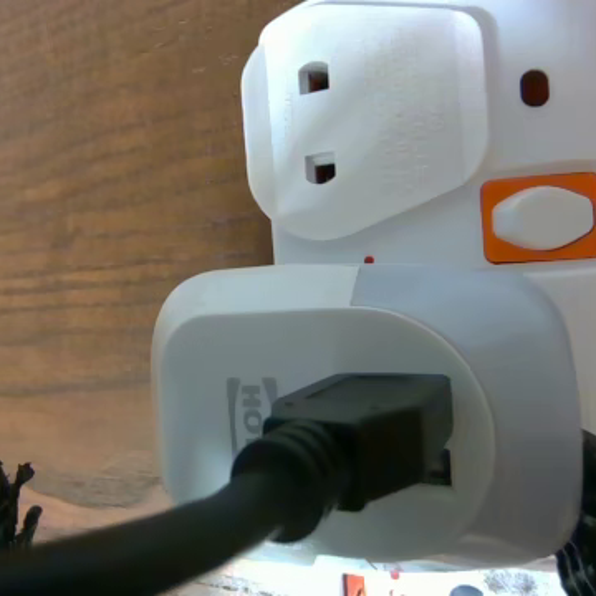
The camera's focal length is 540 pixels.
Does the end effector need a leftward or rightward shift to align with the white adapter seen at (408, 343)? Right
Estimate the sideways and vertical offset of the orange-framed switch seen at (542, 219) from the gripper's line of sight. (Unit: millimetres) Right: 52 millimeters, then up: 44 millimeters
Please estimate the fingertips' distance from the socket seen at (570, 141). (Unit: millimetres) Around 84 millimeters
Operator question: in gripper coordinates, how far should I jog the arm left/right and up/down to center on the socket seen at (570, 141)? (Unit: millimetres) Right: 57 millimeters, then up: 57 millimeters
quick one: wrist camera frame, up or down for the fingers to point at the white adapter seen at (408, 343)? Up
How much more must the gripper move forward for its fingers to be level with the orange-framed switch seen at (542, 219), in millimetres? Around 22 millimeters
